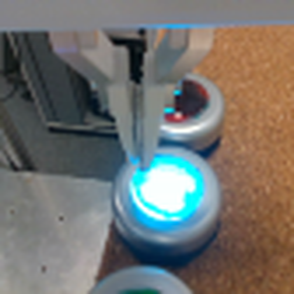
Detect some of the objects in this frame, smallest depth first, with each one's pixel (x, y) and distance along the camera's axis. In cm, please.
- round silver button light: [169, 208], 20.8 cm
- round silver button light: [187, 124], 25.0 cm
- metal plate: [54, 229], 72.0 cm

